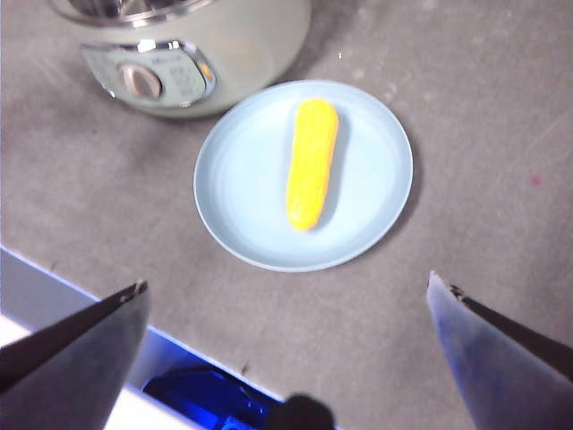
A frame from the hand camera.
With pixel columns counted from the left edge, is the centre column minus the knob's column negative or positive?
positive

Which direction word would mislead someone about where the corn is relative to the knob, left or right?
left

